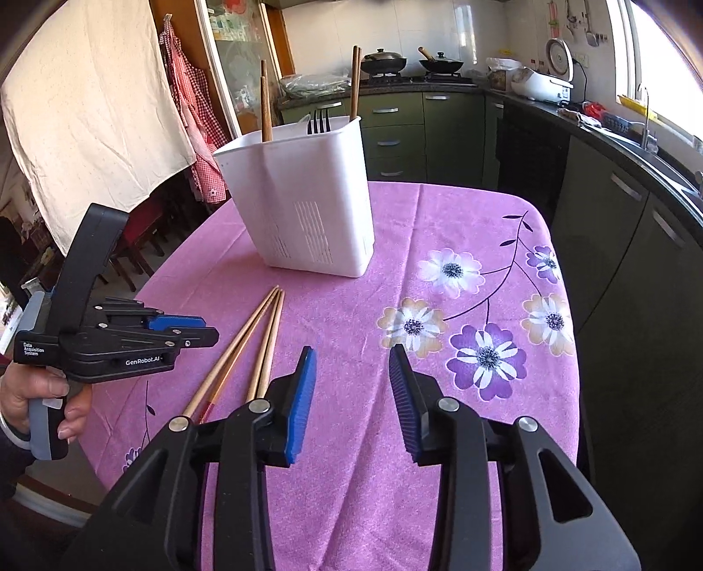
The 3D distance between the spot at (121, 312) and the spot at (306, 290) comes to 190 millimeters.
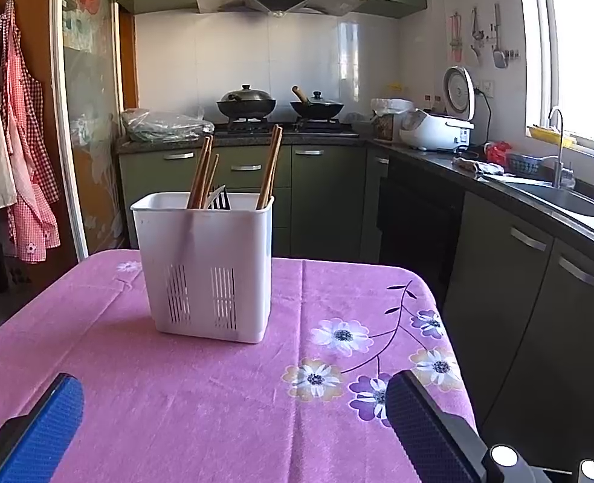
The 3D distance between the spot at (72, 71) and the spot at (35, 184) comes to 474 millimeters.
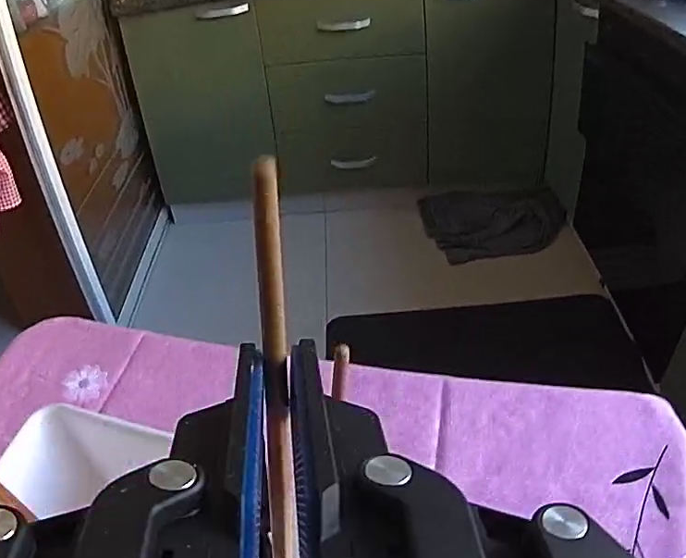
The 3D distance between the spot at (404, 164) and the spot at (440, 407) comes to 1429 millimeters.
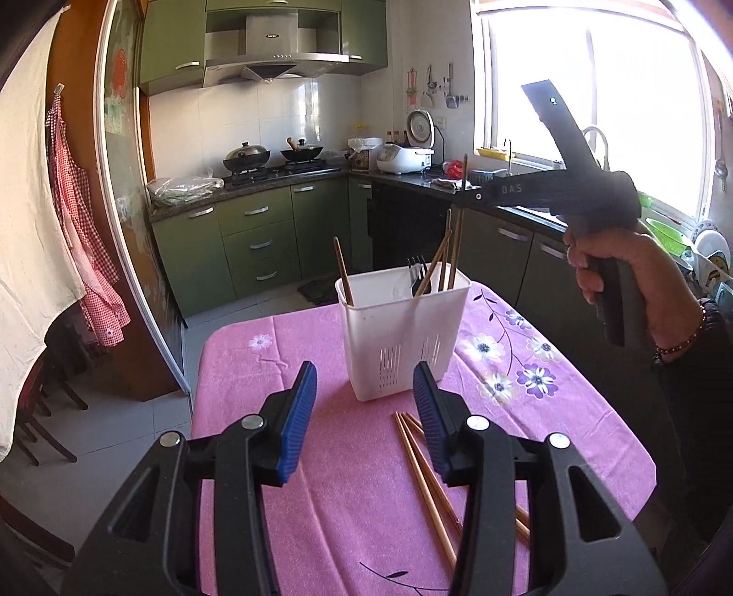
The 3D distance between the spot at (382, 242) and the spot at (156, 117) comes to 1834 millimeters.
